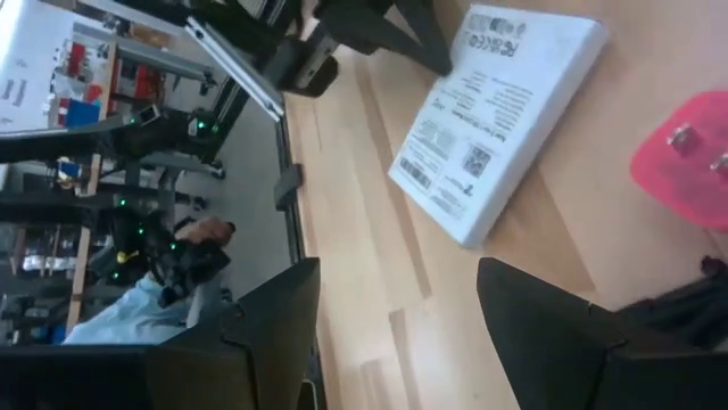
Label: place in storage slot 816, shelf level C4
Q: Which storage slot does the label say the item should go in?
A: Slot 816
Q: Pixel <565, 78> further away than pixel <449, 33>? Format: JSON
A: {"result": false}
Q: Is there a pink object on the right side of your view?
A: Yes, there is a pink object with metal parts on the right.
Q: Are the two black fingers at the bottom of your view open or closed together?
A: They are open, with a gap between them.
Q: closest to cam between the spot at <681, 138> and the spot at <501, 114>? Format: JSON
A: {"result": "spot at <681, 138>"}
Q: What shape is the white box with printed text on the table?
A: It is a flat rectangular box.
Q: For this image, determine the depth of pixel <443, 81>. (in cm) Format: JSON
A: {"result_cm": 22.8}
